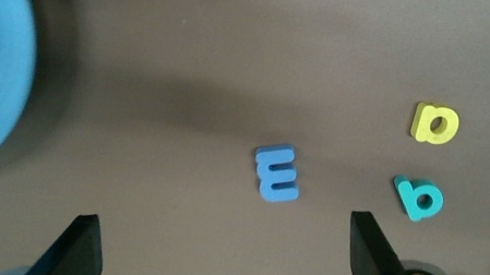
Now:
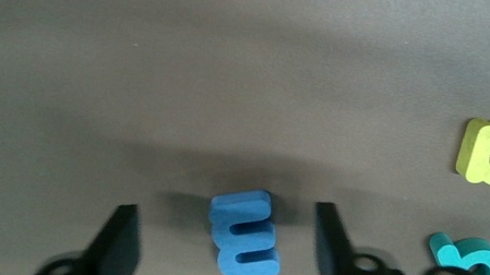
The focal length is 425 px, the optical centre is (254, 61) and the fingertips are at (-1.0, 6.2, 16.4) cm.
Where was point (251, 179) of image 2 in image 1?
[282, 136]
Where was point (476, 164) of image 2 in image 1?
[421, 130]
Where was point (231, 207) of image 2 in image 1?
[269, 153]
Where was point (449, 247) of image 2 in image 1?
[405, 182]
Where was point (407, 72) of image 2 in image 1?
[380, 71]
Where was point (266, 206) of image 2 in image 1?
[291, 154]
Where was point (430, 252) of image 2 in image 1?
[394, 186]
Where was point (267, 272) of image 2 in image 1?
[290, 196]
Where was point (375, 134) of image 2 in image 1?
[360, 110]
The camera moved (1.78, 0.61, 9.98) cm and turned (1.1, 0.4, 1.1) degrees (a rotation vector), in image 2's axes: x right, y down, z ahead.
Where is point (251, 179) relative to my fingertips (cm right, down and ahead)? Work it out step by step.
In image 1: (282, 136)
Lens distortion: small
Corrected for the turn = (282, 136) rotated by (-1.1, -0.4, -1.1) degrees = (281, 144)
Shift in y = 144 - 179 = -35 px
Pixels from centre = 144 - 61 = 83 px
Depth = (focal length * move down - pixels from centre * move ahead) / shift = (425 * 0.61 - 83 * 9.98) / (-35) = (259.25 - 828.34) / (-35) = -569.09 / (-35) = 16.3 cm
Right of the camera = (x - centre x) * depth / focal length = (251 - 254) * 16.3 / 425 = -0.1 cm
Down from the camera = (y - centre y) * depth / focal length = (179 - 61) * 16.3 / 425 = 4.5 cm
From the fingertips = (right, down, depth) - fingertips = (-0.1, 4.5, 16.3) - (-1.0, 6.2, 16.4) = (0.9, -1.7, -0.1) cm
Between the fingers? maybe
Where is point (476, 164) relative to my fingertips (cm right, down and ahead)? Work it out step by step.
In image 1: (421, 130)
Lens distortion: small
Corrected for the turn = (421, 130) rotated by (-1.1, -0.4, -1.1) degrees = (419, 135)
Shift in x = 419 - 476 = -57 px
Pixels from centre = 419 - 254 = 165 px
Depth = (focal length * move right - pixels from centre * move ahead) / shift = (425 * 1.78 - 165 * 9.98) / (-57) = (756.5 - 1646.7) / (-57) = -890.2 / (-57) = 15.6 cm
Right of the camera = (x - centre x) * depth / focal length = (476 - 254) * 15.6 / 425 = 8.1 cm
Down from the camera = (y - centre y) * depth / focal length = (164 - 61) * 15.6 / 425 = 3.8 cm
From the fingertips = (right, down, depth) - fingertips = (8.1, 3.8, 15.6) - (-1.0, 6.2, 16.4) = (9.1, -2.4, -0.8) cm
Between the fingers? no
